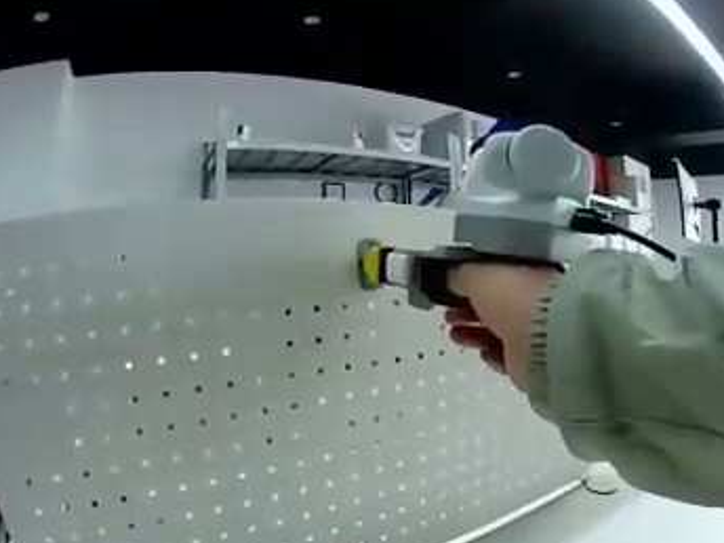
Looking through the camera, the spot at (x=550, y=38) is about 105 in away.
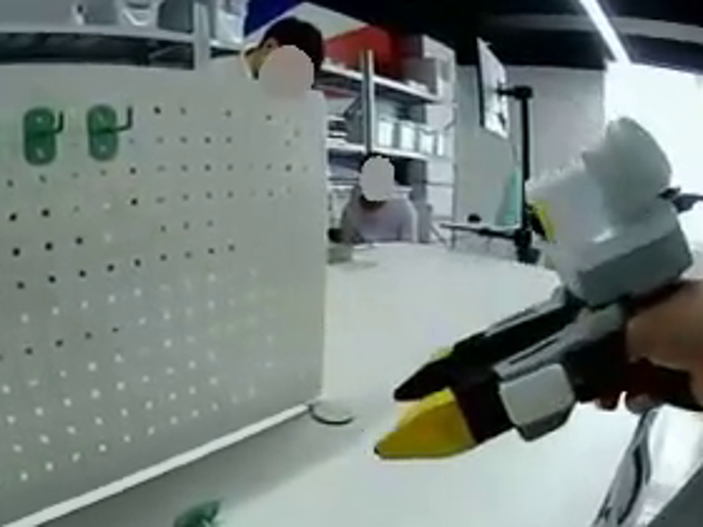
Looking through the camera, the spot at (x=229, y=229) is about 19 in away.
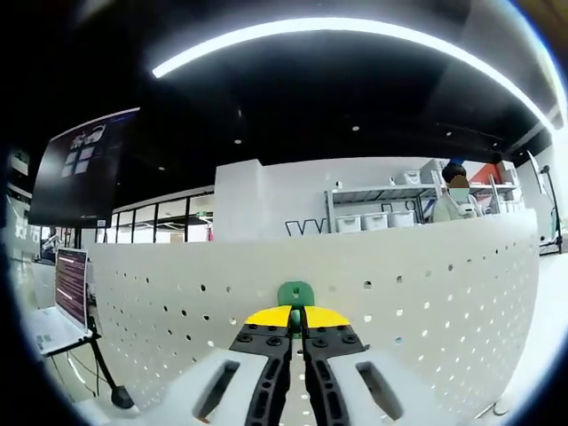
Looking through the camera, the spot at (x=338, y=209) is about 104 in away.
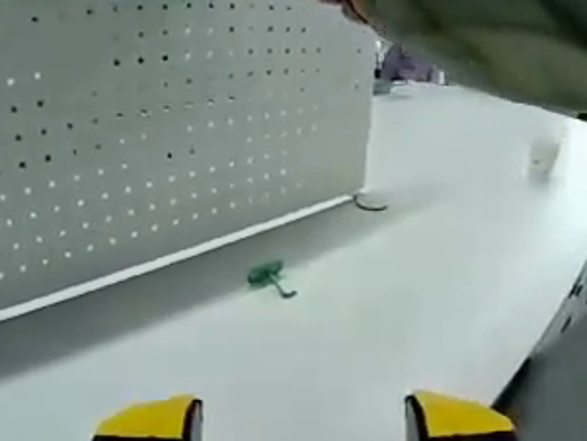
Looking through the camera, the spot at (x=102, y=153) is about 14 in away.
